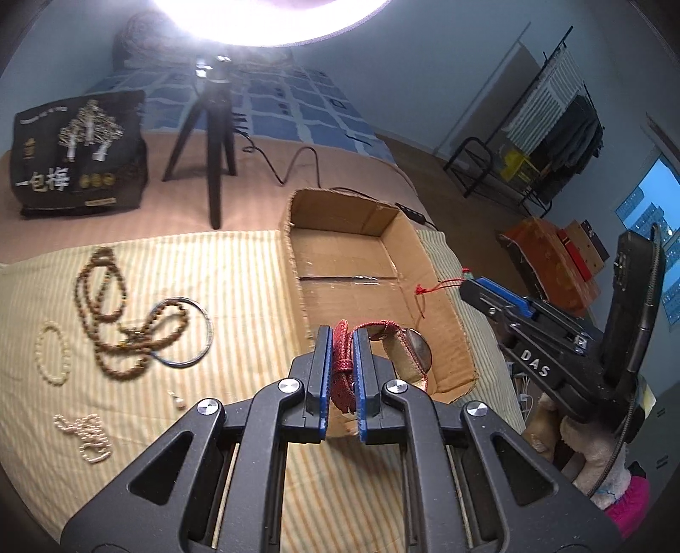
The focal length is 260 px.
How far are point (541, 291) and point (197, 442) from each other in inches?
68.33

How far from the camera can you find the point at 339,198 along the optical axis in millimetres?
318

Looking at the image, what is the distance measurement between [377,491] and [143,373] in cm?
24.3

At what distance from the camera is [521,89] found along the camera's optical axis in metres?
1.403

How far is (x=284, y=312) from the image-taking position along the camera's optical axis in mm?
262

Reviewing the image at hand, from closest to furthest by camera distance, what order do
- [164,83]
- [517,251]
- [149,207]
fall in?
[149,207] < [164,83] < [517,251]

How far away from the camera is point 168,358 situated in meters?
0.185

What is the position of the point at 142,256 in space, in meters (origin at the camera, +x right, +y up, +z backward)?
(-0.214, 0.013, -0.223)

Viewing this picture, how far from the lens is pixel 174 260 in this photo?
24.0cm

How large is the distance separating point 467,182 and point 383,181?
1.667 metres

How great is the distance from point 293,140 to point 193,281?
1.308 ft

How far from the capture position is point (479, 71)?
129.4 centimetres

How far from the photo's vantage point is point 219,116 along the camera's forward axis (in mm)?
226

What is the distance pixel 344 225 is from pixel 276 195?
0.112 m

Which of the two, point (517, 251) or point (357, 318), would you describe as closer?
point (357, 318)

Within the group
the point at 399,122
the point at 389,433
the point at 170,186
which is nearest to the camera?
the point at 389,433

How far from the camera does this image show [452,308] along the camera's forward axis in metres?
0.282

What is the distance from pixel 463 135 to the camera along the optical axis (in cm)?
181.1

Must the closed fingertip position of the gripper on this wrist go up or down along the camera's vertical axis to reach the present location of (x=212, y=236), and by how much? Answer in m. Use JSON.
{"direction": "up", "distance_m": 0.072}

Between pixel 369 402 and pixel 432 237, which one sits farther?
pixel 432 237

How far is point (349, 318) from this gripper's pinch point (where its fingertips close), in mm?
157

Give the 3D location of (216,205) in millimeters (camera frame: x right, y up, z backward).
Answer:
(-151, 77, -287)

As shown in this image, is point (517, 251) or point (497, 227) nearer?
point (517, 251)

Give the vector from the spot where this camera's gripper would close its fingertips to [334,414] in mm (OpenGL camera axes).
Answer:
(-4, -72, -40)

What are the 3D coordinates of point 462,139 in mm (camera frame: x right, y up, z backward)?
(1026, 1087, -1843)

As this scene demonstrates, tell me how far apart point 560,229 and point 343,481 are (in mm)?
1979

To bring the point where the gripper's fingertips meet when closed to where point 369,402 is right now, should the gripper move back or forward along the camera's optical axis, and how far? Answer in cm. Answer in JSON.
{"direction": "back", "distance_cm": 6.1}
